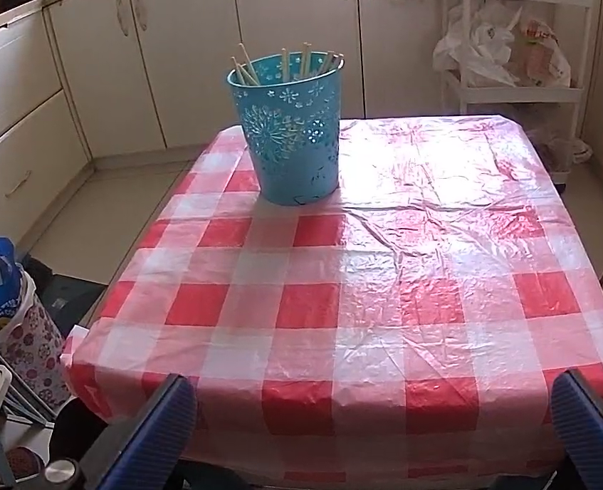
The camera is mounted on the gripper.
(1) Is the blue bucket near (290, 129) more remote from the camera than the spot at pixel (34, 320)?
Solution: no
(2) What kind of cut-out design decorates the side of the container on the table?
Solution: Snowflake-like shapes
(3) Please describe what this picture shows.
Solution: The picture shows a table with a red and white checked covering, on which stands a blue bucket holding several thin sticks, with cabinets and a white shelf unit in the background.
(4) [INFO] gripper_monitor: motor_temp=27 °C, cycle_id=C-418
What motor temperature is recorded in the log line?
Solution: The recorded motor temperature is 27 °C.
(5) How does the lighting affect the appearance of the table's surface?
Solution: Bright light produces a strong glare on the far right part of the table's surface.
